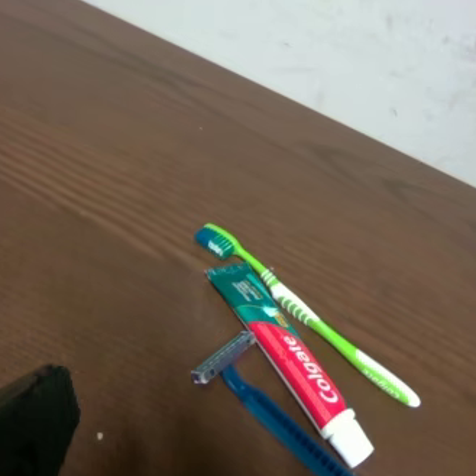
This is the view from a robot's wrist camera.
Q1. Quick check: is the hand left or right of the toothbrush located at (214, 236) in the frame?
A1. right

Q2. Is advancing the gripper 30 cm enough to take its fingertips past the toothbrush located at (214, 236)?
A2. Yes

